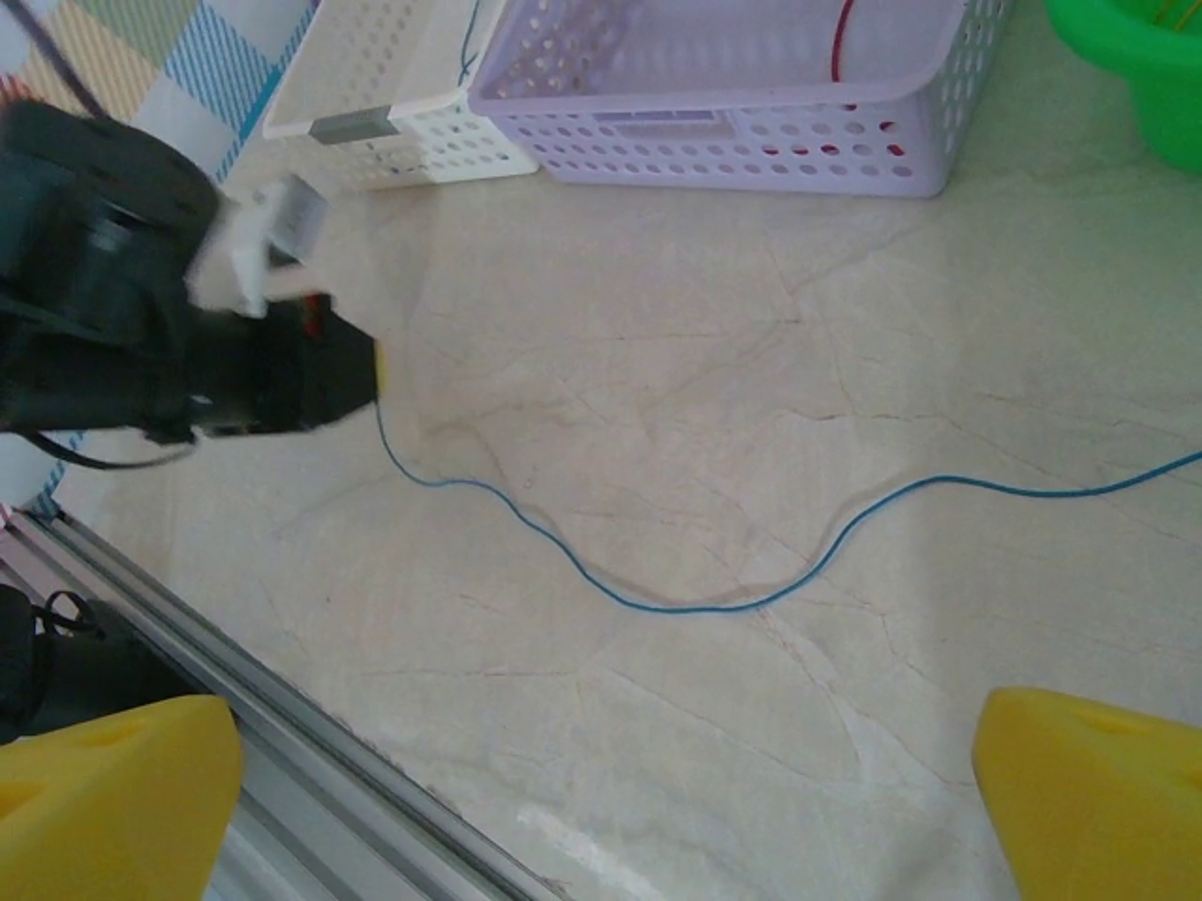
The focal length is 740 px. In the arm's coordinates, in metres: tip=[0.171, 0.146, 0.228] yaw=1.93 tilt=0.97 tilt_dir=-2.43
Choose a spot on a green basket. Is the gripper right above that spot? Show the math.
Green basket: pixel (1133, 38)
Spot straight below the gripper: (877, 766)
Gap right in the picture: about 0.121 m
Gap up in the picture: about 0.197 m
Picture right, in the arm's axes = (cos(yaw), sin(yaw)) = (cos(1.93), sin(1.93)) = (-0.352, 0.936)
Picture up, in the arm's axes = (-sin(yaw), cos(yaw)) = (-0.936, -0.352)
Move = gap right * picture right + gap up * picture up = 0.121 * (-0.352, 0.936) + 0.197 * (-0.936, -0.352) = (-0.227, 0.044) m
Target = tip + move = (0.171, 0.146) + (-0.227, 0.044) = (-0.056, 0.190) m
Distance to move = sqrt((-0.227)^2 + 0.044^2) = 0.231 m
Lined up (within 0.02 m)? 0.231 >= 0.02, so no
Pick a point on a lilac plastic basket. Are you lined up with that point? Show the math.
Lilac plastic basket: pixel (861, 130)
Spot straight below the gripper: (877, 766)
Gap right in the picture: about 0.041 m (measured parallel to the ground, though from here the point appears left of the landing spot)
Gap up in the picture: about 0.244 m
Picture right, in the arm's axes = (cos(yaw), sin(yaw)) = (cos(1.93), sin(1.93)) = (-0.352, 0.936)
Picture up, in the arm's axes = (-sin(yaw), cos(yaw)) = (-0.936, -0.352)
Move = gap right * picture right + gap up * picture up = 0.041 * (-0.352, 0.936) + 0.244 * (-0.936, -0.352) = (-0.243, -0.048) m
Target = tip + move = (0.171, 0.146) + (-0.243, -0.048) = (-0.072, 0.098) m
Distance to move = sqrt((-0.243)^2 + (-0.048)^2) = 0.248 m
Lined up (within 0.02 m)? 0.248 >= 0.02, so no
